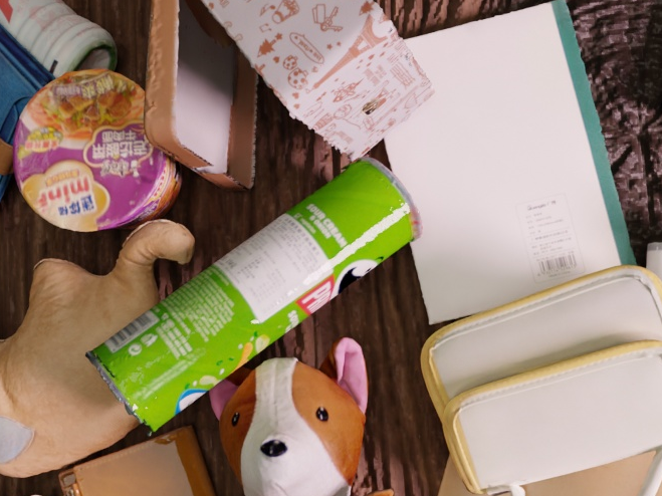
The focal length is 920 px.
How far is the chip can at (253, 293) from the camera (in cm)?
62.5
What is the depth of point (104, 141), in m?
0.62
